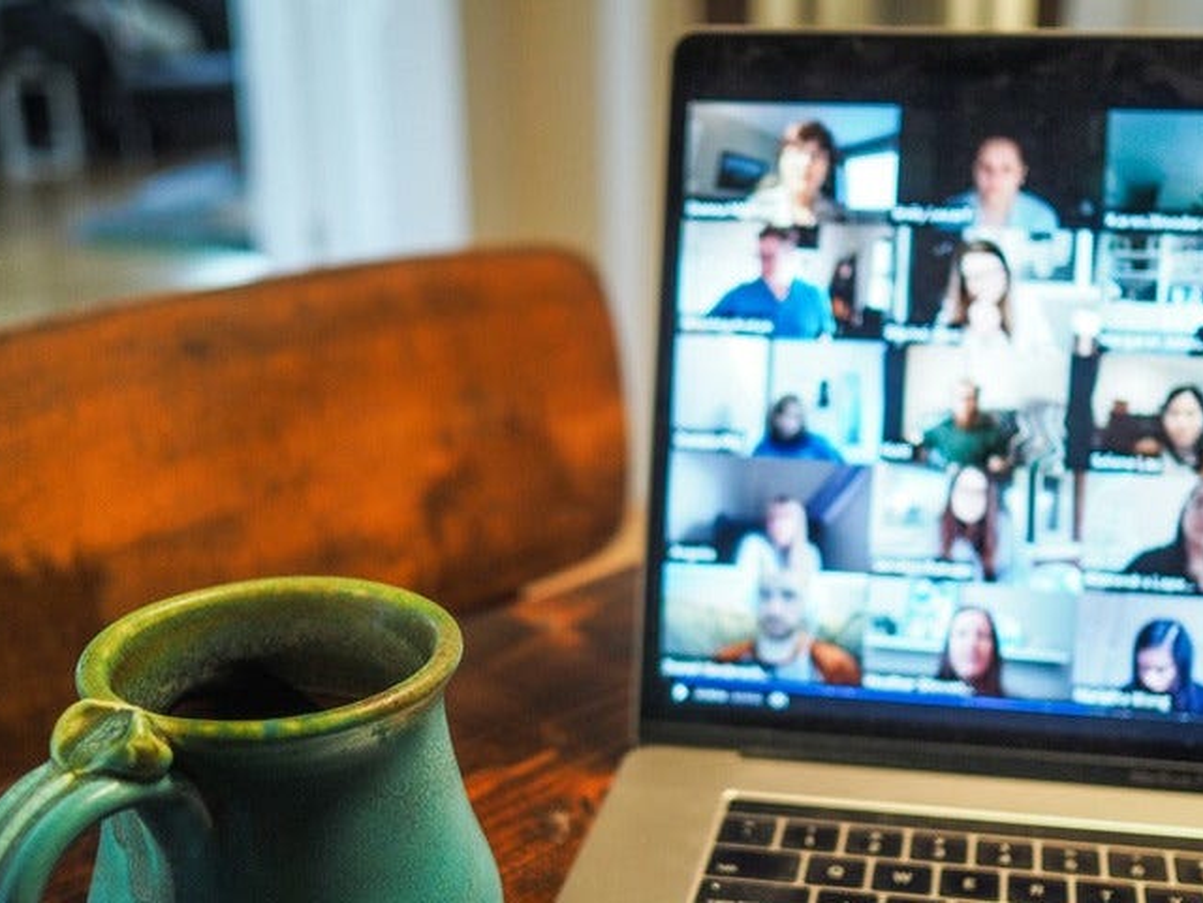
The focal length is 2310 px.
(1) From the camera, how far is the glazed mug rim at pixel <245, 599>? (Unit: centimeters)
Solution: Approximately 53.0 cm.
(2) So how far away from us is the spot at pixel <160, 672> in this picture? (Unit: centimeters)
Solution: Approximately 51.5 cm.
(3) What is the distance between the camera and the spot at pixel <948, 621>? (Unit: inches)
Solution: Approximately 25.5 in.
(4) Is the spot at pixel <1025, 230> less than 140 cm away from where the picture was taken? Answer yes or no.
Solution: Yes.
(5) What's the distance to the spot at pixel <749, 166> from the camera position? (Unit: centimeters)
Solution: Approximately 64.8 cm.
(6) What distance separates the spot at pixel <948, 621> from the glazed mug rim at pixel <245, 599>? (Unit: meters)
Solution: Approximately 0.210 m.
